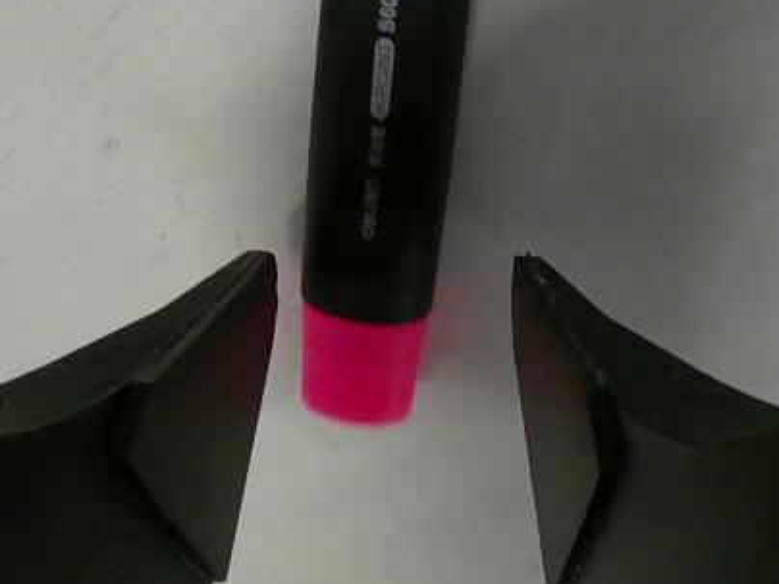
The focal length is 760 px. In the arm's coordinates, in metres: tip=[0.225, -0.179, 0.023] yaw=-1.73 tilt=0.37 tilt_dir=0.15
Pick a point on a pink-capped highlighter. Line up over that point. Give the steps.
Pink-capped highlighter: at (378, 151)
Where the gripper would land: (390, 271)
Gap right in the image ~ -0.001 m
Gap up in the image ~ 0.028 m
Image right, in the arm's axes = (cos(yaw), sin(yaw)) = (cos(-1.73), sin(-1.73)) = (-0.159, -0.987)
Image up, in the arm's axes = (-sin(yaw), cos(yaw)) = (0.987, -0.159)
Move = gap right * image right + gap up * image up = -0.001 * (-0.159, -0.987) + 0.028 * (0.987, -0.159) = (0.028, -0.003) m
New position = tip + move = (0.225, -0.179) + (0.028, -0.003) = (0.253, -0.182) m
Distance to move = sqrt(0.028**2 + (-0.003)**2) = 0.028 m
Lined up already (within 0.02 m)? 0.028 >= 0.02, so no
